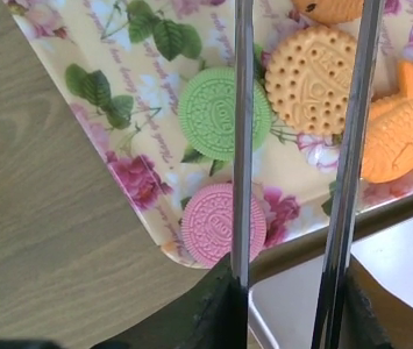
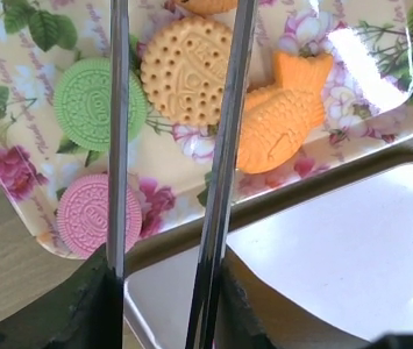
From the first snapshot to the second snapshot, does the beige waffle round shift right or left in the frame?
left
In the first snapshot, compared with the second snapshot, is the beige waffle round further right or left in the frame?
right
